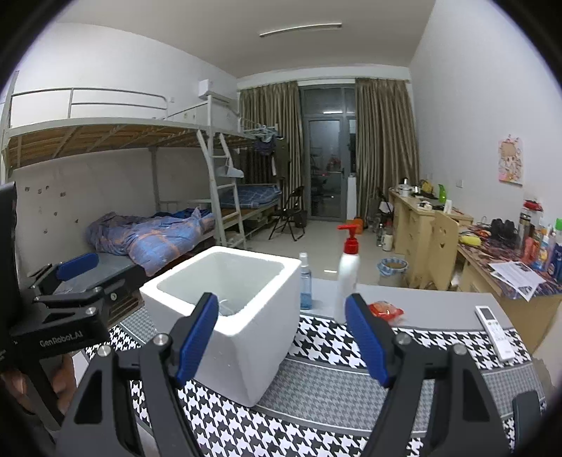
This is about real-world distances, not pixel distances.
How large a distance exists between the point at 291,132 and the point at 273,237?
197.1 cm

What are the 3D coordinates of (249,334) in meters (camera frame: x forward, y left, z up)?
(0.200, 0.032, -0.095)

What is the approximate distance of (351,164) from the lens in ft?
11.886

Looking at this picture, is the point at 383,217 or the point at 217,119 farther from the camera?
the point at 217,119

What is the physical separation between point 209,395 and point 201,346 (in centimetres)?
25.5

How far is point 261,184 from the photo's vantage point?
3.958 meters

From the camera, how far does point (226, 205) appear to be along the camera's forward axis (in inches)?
127.99

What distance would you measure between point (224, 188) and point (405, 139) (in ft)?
10.841

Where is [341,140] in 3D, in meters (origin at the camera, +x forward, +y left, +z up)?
(3.550, -1.101, 1.811)

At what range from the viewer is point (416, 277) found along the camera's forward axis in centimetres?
161.2

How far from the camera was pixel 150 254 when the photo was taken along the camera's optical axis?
1.255 m

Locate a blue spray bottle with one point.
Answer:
(305, 281)

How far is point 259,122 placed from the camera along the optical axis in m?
3.754

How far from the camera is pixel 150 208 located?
91.75 inches

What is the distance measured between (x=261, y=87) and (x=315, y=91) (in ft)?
3.502

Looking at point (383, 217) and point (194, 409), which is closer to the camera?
point (194, 409)

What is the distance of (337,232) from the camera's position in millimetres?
3402

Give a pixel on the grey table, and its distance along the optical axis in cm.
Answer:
(439, 304), 41.1 cm

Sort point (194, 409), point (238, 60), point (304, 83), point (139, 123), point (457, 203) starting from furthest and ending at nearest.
point (304, 83), point (238, 60), point (457, 203), point (139, 123), point (194, 409)

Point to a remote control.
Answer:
[494, 329]
